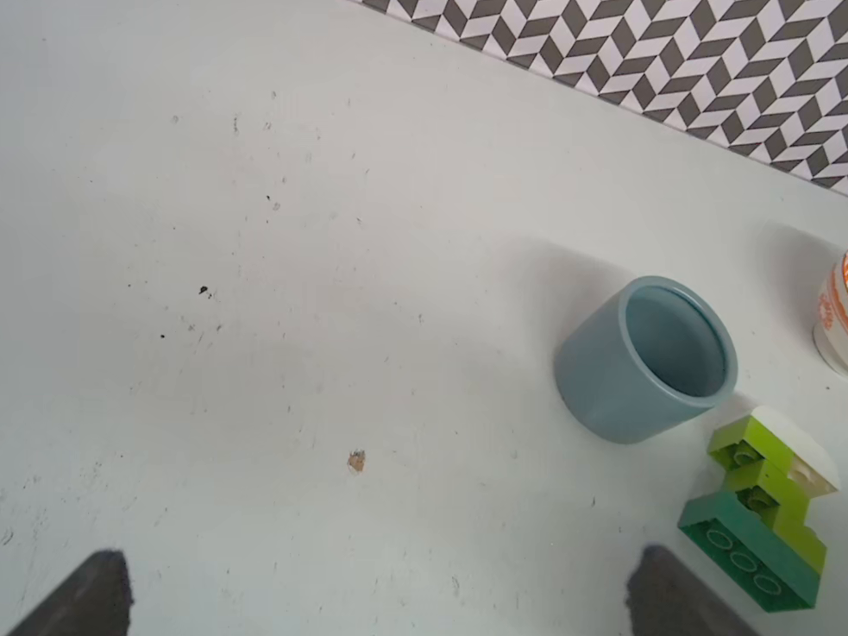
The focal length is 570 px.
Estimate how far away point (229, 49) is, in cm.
47.3
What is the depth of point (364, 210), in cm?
41.5
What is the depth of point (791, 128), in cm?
57.0
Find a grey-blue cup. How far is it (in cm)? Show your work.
Position in the image: (631, 391)
Edge pixels: (579, 420), (713, 311)
Size in the image = sqrt((713 - 579)**2 + (420 - 311)**2) = 173 px
True size ~ 10.0 cm
Depth = focal length * true size / size in the image = 570 * 10.0 / 173 = 32.9 cm
